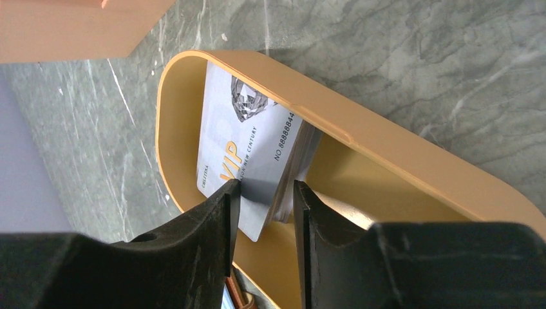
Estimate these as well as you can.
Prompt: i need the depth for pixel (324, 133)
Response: It's roughly 0.136 m from the lens.

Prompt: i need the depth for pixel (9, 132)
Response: It's roughly 0.605 m from the lens.

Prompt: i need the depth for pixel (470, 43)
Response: It's roughly 0.097 m from the lens.

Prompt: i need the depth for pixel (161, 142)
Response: It's roughly 0.167 m from the lens.

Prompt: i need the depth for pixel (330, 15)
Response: It's roughly 0.125 m from the lens.

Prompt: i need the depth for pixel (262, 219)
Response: It's roughly 0.148 m from the lens.

